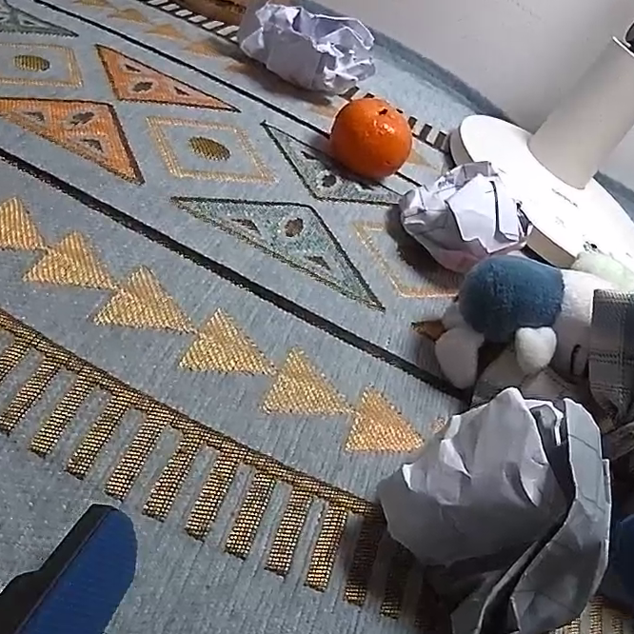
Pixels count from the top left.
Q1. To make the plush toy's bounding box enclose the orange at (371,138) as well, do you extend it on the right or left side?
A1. left

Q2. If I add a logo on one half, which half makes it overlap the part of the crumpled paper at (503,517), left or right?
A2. right

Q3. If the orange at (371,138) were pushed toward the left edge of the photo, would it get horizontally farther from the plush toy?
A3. yes

